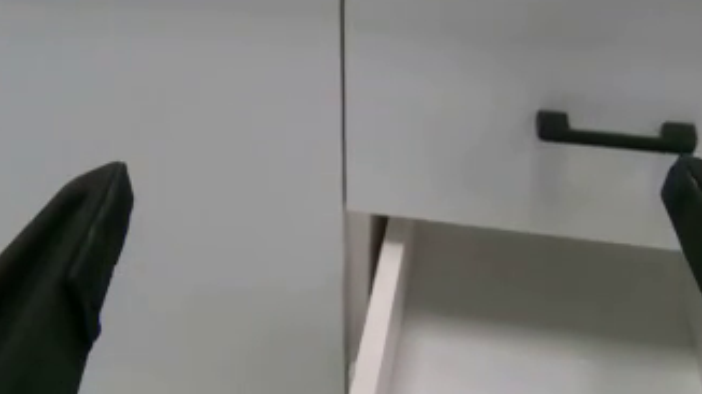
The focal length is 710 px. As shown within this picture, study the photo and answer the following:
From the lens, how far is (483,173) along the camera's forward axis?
0.507 metres

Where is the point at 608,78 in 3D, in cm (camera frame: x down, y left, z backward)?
(-7.4, -16.1, -44.7)

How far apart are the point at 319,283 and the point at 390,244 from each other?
76 mm

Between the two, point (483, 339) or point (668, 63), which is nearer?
point (668, 63)

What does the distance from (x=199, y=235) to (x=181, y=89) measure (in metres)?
0.140

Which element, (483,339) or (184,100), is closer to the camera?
(184,100)

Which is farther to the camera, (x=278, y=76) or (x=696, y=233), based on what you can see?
(x=278, y=76)

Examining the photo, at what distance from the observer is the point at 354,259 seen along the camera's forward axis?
1.927ft

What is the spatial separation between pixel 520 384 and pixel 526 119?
0.273m

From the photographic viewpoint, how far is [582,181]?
0.498m

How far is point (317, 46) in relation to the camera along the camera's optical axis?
46.6cm

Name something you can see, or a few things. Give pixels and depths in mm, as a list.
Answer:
- drawer (550, 347): 661 mm

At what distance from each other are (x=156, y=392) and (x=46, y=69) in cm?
38.5

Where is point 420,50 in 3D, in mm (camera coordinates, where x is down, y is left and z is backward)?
(-93, -44, -456)

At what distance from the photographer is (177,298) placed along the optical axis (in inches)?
25.54

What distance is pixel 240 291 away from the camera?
24.78 inches

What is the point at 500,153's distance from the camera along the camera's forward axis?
0.495m

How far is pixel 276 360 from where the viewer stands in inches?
26.81
